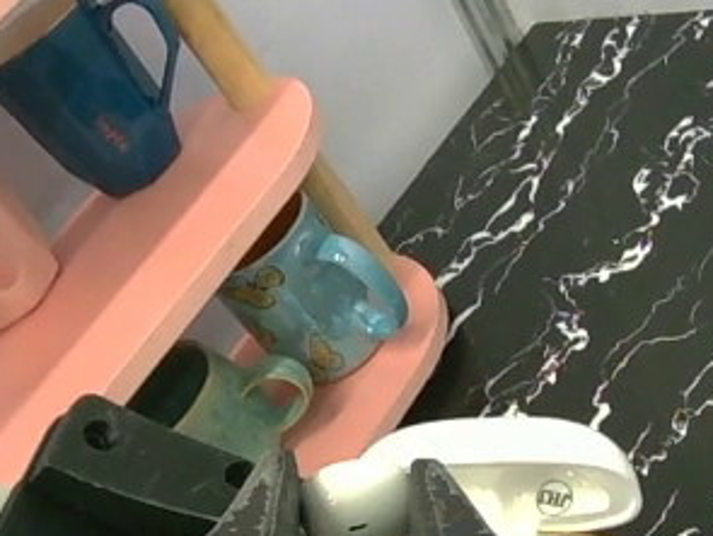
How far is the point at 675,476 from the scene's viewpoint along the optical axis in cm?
48.8

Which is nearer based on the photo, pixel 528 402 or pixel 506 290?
pixel 528 402

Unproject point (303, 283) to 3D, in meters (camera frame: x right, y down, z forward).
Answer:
(-0.032, 0.010, 0.581)

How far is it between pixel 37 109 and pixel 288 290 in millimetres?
178

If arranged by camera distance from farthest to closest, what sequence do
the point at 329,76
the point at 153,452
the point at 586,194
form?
the point at 329,76 → the point at 586,194 → the point at 153,452

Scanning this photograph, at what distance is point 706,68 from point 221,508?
634 mm

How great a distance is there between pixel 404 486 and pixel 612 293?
494 millimetres

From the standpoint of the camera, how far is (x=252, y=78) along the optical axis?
0.595 metres

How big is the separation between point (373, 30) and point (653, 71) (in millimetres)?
238

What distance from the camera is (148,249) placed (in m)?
0.541

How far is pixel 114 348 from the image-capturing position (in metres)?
0.483

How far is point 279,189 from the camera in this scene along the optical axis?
0.523 meters

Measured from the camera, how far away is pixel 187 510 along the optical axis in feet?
0.639

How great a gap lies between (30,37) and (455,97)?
436 mm

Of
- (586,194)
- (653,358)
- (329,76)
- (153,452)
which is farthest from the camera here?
(329,76)

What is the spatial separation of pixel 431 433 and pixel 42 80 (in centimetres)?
43.7

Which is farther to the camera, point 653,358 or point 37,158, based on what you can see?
point 37,158

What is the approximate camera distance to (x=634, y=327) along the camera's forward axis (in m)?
0.577

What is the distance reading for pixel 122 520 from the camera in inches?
7.85

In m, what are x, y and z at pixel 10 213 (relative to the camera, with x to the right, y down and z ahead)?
(-0.194, -0.030, 0.539)

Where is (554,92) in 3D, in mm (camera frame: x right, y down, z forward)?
(166, -145, 806)

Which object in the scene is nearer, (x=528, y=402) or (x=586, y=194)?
(x=528, y=402)

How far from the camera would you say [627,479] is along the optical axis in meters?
0.156
